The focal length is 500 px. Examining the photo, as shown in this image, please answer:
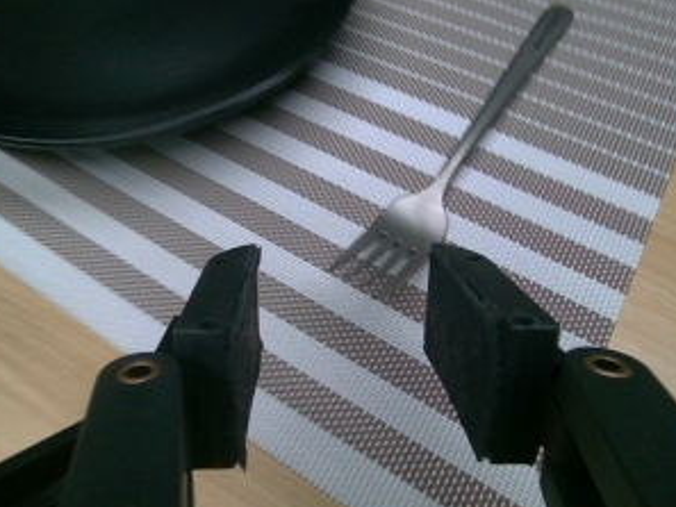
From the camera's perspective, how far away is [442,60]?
0.735 feet

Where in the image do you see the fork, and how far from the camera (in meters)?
(460,158), 0.197 meters

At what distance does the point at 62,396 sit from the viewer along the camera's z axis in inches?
5.97

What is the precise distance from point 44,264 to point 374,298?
0.393ft

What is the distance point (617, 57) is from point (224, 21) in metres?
0.177

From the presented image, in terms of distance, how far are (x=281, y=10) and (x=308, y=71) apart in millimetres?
33

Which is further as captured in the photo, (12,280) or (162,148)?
(162,148)

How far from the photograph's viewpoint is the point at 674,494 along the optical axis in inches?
1.97

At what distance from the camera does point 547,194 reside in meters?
0.192

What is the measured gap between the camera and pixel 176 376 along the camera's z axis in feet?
0.211

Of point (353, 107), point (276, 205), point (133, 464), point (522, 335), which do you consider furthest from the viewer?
point (353, 107)

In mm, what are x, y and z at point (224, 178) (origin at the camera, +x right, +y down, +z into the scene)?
(-45, -30, 192)

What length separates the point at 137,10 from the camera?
22.5cm

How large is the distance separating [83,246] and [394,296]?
0.115 metres

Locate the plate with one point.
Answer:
(108, 46)

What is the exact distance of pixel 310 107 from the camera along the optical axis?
0.210 m

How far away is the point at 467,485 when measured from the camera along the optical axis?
0.144 meters

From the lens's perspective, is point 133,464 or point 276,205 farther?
point 276,205

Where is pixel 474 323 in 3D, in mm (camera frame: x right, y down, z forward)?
(21, 11, 78)
